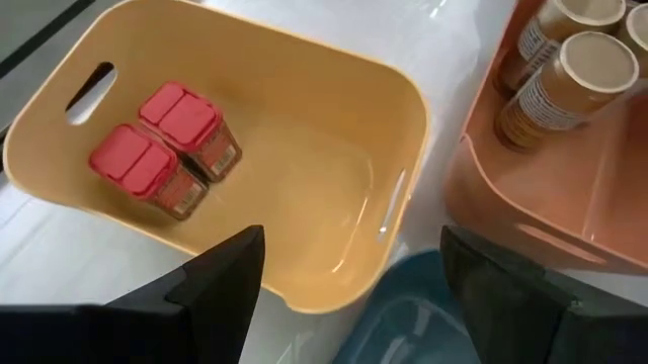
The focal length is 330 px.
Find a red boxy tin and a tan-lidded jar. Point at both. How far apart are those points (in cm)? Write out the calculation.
Red boxy tin: pixel (178, 114), depth ≈ 28.2 cm
Tan-lidded jar: pixel (588, 74), depth ≈ 26.8 cm
Offset across the image ≈ 34.6 cm
Depth offset = 28.2 - 26.8 = 1.4 cm
Total distance = √(offset across the image² + depth offset²) = √(34.6² + 1.4²) = 34.6 cm
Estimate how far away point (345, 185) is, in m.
0.34
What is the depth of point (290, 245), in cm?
32.2
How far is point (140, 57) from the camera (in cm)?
29.8
